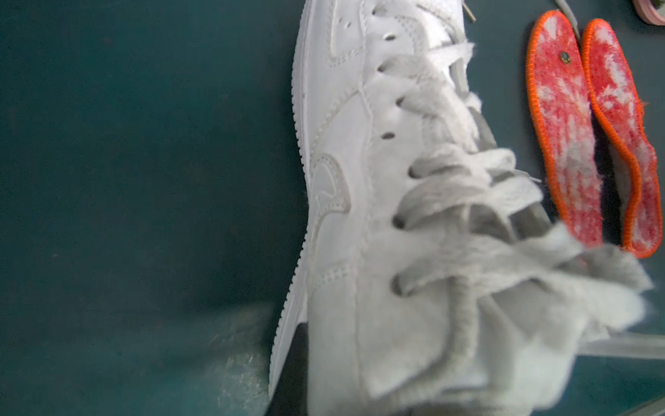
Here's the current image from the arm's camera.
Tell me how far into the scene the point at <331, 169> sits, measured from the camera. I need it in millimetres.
84
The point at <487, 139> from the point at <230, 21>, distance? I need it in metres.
0.157
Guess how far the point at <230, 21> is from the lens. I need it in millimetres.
150
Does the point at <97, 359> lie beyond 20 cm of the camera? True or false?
false
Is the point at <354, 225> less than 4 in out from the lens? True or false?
true
